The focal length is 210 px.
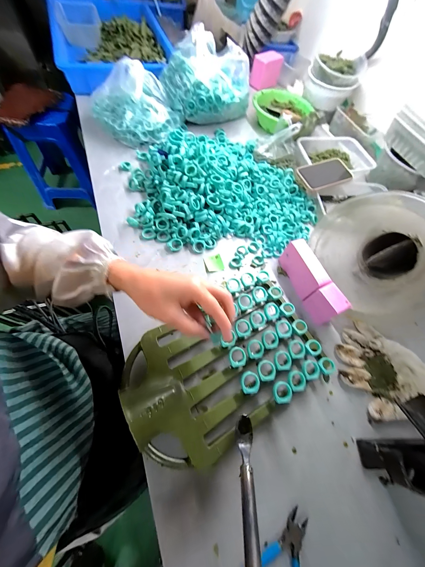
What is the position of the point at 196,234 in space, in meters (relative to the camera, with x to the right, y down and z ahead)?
(-0.037, -0.113, 0.491)

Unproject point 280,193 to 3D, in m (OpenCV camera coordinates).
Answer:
(0.176, -0.233, 0.555)

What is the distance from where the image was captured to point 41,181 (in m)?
1.256

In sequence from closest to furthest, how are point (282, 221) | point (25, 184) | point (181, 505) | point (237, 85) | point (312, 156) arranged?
1. point (181, 505)
2. point (282, 221)
3. point (237, 85)
4. point (312, 156)
5. point (25, 184)

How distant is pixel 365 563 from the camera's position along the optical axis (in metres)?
0.291

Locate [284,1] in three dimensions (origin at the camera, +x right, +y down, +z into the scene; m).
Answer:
(0.247, -0.963, 0.732)

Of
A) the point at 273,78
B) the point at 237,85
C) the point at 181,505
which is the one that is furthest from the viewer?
the point at 273,78

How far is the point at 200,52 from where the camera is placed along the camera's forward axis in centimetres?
53.8

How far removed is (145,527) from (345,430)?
973 millimetres

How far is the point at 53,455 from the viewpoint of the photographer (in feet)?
0.830

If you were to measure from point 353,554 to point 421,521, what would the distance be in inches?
4.74

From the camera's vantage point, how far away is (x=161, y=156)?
1.675 ft

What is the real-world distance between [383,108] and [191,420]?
43.12 inches

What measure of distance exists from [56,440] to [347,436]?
1.413 ft

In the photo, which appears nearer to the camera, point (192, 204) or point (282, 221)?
point (192, 204)

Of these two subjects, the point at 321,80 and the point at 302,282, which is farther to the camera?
the point at 321,80

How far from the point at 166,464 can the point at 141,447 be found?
0.040 metres

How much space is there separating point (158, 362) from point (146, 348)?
29 mm

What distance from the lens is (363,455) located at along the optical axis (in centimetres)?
34.3

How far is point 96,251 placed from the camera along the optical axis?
265 mm

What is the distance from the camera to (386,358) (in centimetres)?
41.4

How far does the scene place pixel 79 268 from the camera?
0.254 meters

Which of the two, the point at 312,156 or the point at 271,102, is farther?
the point at 271,102
